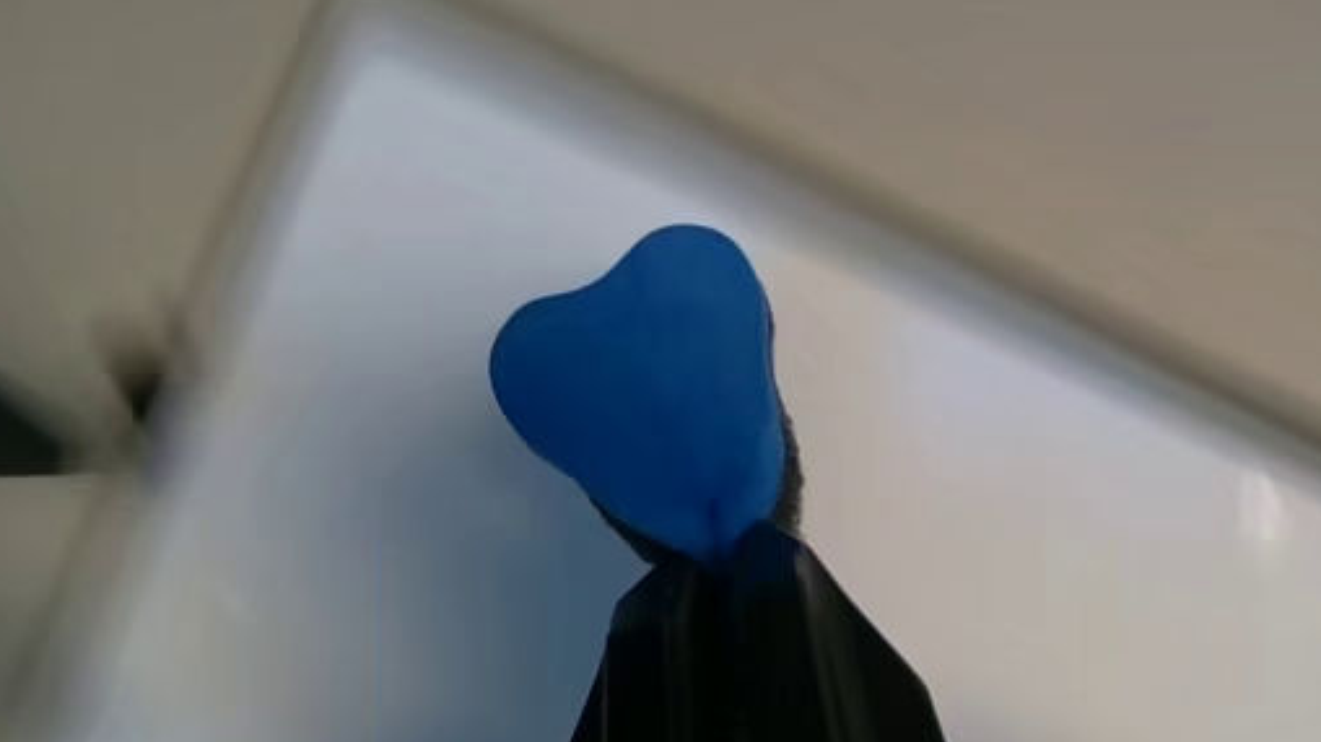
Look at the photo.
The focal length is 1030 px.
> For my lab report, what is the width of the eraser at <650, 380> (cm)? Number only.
3.1
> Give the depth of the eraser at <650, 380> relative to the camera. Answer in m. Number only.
0.128
